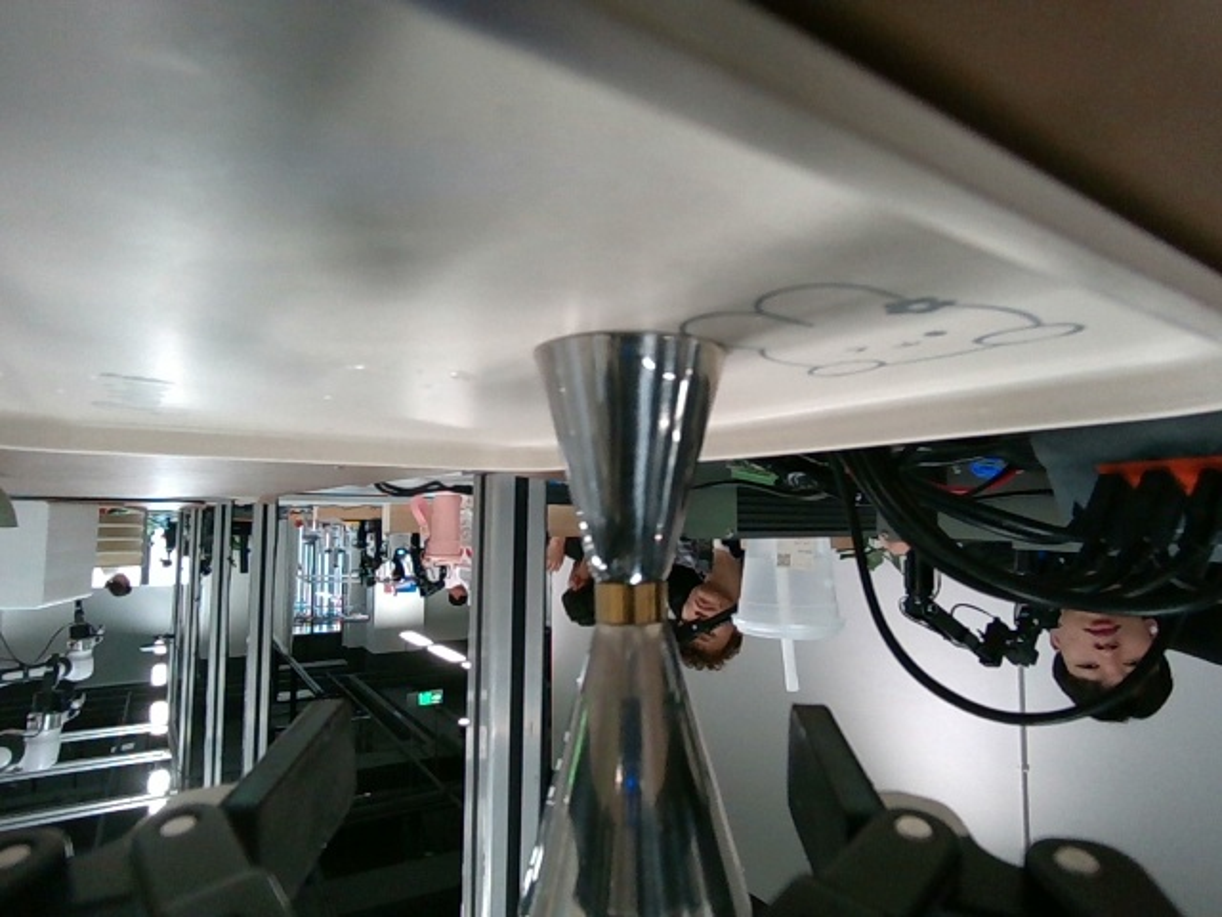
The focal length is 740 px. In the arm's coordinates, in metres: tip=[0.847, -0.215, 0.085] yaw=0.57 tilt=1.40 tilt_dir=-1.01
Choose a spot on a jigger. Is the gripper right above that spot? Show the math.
Jigger: pixel (631, 478)
Where the gripper would land: (568, 366)
Error right in the picture ≈ 0.014 m
Error up in the picture ≈ 0.022 m (measured parallel to the ground, though from here the point appears below the landing spot)
Picture right, in the arm's axes = (cos(yaw), sin(yaw)) = (cos(0.57), sin(0.57)) = (0.842, 0.540)
Picture up, in the arm's axes = (-sin(yaw), cos(yaw)) = (-0.540, 0.842)
Move = error right · picture right + error up · picture up = 0.014 · (0.842, 0.540) + 0.022 · (-0.540, 0.842) = (0.000, 0.026) m
Target = tip + move = (0.847, -0.215) + (0.000, 0.026) = (0.847, -0.189) m
Length of the move = √(0.000² + 0.026²) = 0.026 m
Lined up (within 0.02 m)? 0.026 ≥ 0.02, so no
